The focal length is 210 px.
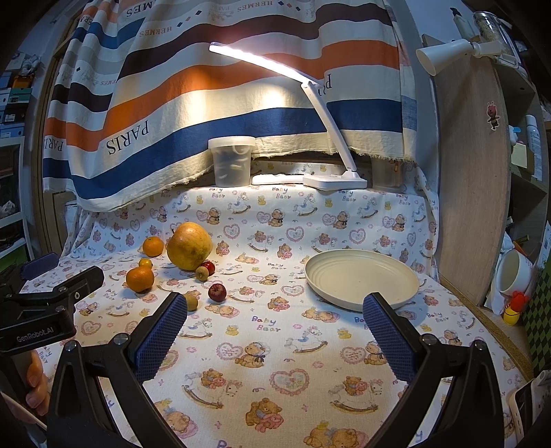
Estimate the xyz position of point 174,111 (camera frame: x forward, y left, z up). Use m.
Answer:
(0.352, 0.211, 0.253)

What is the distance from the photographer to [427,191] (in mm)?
373

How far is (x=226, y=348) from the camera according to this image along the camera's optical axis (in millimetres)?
202

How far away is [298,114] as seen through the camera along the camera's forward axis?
17.30 inches

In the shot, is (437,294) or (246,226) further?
(246,226)

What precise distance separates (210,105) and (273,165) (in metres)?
0.220

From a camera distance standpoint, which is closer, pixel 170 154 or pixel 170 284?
pixel 170 284

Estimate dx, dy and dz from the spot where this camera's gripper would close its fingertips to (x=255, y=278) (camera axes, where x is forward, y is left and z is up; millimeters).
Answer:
(231, 36, -43)

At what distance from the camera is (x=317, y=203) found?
1.347 ft

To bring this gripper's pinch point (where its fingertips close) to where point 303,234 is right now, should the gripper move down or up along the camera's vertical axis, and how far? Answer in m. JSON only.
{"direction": "up", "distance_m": 0.033}

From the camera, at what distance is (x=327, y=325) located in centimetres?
24.0

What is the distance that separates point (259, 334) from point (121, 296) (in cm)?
23.6

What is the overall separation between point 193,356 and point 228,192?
318mm

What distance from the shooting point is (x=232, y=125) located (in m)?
0.459

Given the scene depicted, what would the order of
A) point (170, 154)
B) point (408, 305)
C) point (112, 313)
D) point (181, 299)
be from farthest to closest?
point (170, 154), point (408, 305), point (112, 313), point (181, 299)

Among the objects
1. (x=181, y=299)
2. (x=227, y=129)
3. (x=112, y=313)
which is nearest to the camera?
(x=181, y=299)

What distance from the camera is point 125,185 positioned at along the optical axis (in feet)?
1.268

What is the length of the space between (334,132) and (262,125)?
0.160 meters

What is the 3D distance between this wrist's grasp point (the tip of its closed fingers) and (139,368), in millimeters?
92

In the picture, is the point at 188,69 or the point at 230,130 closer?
the point at 188,69

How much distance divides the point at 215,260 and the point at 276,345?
0.852 ft

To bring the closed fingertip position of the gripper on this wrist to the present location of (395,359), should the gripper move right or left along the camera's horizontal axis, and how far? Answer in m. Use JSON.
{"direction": "right", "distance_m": 0.048}

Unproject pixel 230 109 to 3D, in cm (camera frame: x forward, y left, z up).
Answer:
(44.1, 11.0, 29.9)

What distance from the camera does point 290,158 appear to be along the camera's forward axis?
1.676ft

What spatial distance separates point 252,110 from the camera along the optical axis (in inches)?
16.79

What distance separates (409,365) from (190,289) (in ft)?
1.051

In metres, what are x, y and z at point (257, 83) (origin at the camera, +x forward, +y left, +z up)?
(0.391, 0.041, 0.337)
